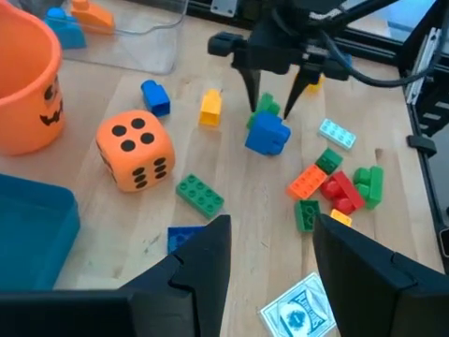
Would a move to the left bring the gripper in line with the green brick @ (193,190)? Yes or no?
Yes.
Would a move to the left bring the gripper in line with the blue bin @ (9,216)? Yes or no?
Yes.
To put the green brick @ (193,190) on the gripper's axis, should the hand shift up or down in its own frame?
down
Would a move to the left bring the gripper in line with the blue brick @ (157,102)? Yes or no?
Yes.
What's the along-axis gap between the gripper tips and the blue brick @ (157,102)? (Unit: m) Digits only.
0.380
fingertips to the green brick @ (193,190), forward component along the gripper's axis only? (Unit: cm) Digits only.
29.0
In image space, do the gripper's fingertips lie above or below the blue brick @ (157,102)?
Below.
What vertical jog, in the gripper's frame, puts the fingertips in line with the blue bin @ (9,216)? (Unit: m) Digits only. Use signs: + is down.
0.126
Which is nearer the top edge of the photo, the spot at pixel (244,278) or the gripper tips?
The gripper tips.
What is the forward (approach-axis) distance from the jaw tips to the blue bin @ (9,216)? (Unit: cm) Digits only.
23.6
